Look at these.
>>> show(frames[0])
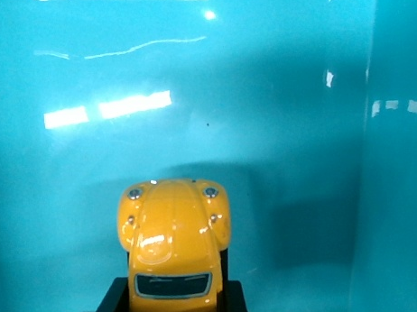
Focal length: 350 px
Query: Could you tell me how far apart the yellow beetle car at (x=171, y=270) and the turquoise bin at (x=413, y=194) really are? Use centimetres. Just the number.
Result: 12.2
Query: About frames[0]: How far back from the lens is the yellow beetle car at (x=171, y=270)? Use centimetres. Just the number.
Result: 13.5
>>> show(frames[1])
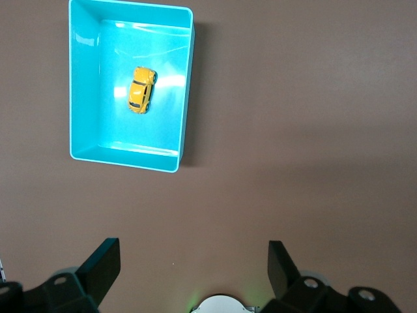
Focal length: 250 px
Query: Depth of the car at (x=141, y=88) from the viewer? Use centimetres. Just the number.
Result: 56.8
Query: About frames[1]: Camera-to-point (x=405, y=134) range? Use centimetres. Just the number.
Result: 58.0
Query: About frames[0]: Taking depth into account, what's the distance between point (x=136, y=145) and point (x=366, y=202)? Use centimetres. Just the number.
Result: 13.4
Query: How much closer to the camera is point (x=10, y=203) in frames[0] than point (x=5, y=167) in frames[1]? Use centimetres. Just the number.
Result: 46.5
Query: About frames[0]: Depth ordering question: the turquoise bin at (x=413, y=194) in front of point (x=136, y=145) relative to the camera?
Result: Yes
